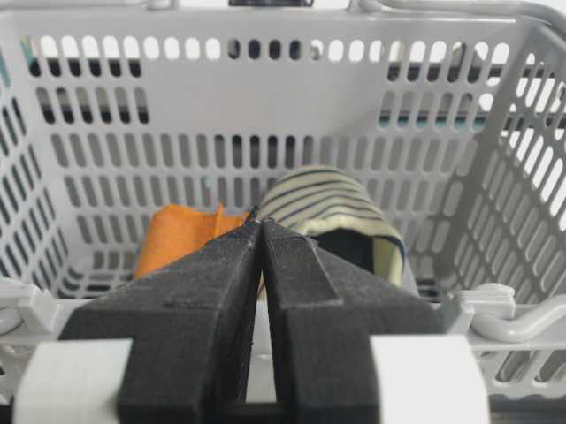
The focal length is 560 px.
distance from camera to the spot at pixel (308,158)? The range from the camera to the spot at pixel (308,158) is 47.0 cm.
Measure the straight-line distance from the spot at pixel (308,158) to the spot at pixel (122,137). From the spot at pixel (308,158) to the spot at pixel (122,137) it is 15.1 cm.
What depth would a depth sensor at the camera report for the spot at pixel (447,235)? In camera coordinates, the spot at pixel (447,235) has a depth of 53.3 cm.
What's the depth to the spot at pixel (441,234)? The z-distance from the camera to the spot at pixel (441,234) is 53.3 cm.
